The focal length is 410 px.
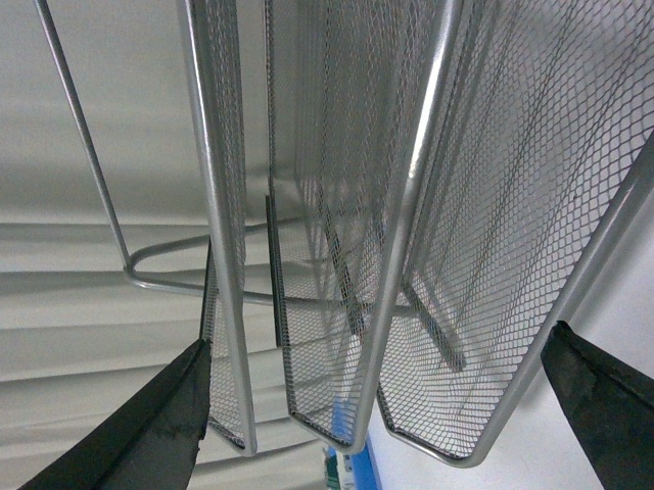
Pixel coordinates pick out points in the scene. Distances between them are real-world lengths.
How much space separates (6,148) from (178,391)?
45.4 centimetres

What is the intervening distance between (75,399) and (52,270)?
0.273 m

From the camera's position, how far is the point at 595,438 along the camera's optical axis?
85mm

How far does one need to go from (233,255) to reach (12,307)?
501mm

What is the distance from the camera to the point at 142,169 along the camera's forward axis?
17.52 inches

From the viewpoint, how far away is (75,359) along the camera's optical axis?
22.41 inches

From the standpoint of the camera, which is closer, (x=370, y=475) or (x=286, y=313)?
(x=286, y=313)

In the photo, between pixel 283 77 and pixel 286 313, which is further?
pixel 283 77

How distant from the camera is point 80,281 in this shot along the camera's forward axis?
0.492 metres

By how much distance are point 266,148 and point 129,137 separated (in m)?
0.143

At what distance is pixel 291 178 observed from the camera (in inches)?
19.14

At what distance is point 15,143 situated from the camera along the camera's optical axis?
40.2cm

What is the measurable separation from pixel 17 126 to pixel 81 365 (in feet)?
1.132

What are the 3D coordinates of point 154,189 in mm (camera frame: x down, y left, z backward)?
(-69, 195, -457)

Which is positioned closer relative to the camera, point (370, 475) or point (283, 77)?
point (283, 77)

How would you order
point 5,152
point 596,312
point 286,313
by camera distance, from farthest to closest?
point 5,152
point 286,313
point 596,312

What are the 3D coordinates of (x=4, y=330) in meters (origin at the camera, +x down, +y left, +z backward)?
(0.102, 0.409, -0.510)

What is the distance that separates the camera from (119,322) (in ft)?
1.757

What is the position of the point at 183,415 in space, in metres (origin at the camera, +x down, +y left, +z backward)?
(0.034, 0.029, -0.083)

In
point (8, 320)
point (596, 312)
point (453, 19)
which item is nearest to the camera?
point (453, 19)

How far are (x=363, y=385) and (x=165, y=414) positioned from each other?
0.365 feet

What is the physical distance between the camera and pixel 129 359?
0.590 metres

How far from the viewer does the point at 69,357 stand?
565mm
